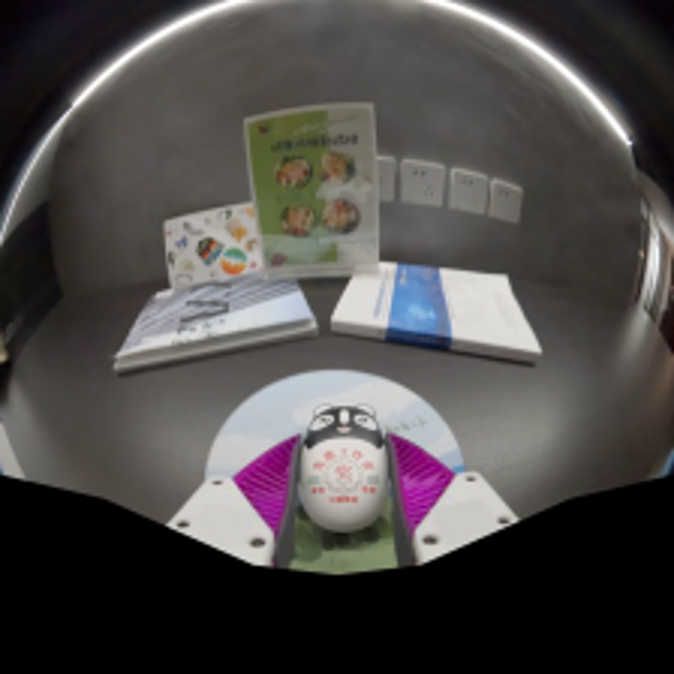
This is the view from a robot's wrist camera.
Q1. How much distance separates the camera from the spot at pixel (516,197)?
A1. 42.5 centimetres

Q2. The spot at pixel (446,166) and the spot at pixel (215,455): which is further from the camera?
A2. the spot at pixel (446,166)

Q3. Is the camera closer to the spot at pixel (242,124) than to the spot at pixel (386,461)?
A3. no

